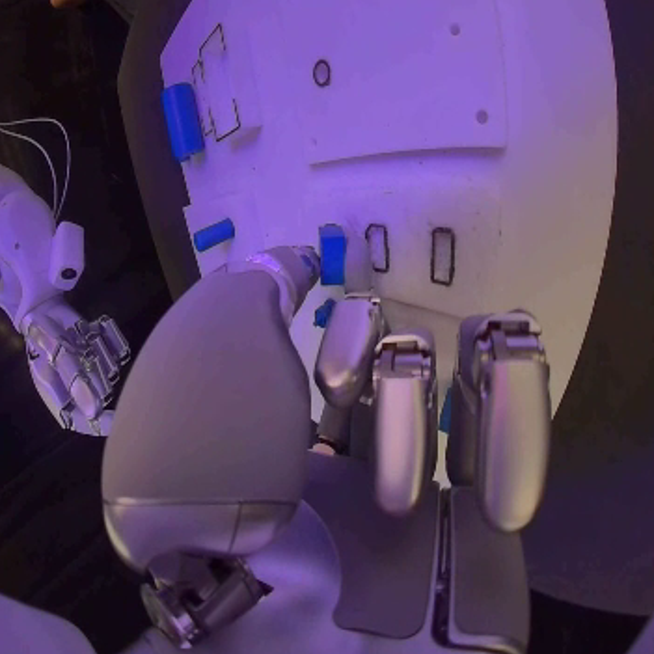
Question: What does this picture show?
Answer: A metallic robot hand reaches over a pale surface with blue pieces and black outlined shapes on it, while another robot hand is visible at the left.

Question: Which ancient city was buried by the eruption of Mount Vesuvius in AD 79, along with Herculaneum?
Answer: Pompeii was buried by that eruption.

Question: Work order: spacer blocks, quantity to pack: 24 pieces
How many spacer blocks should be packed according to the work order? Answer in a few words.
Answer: 24 pieces

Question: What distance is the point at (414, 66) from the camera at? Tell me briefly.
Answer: Depth: 0.083 m.

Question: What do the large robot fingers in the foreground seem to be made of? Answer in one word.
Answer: Metal

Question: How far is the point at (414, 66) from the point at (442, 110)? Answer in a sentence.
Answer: It comes to 0.020 m.

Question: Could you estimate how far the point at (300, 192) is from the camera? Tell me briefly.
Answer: Close to 0.157 m.

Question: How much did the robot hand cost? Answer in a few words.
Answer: Can't tell from the photo.

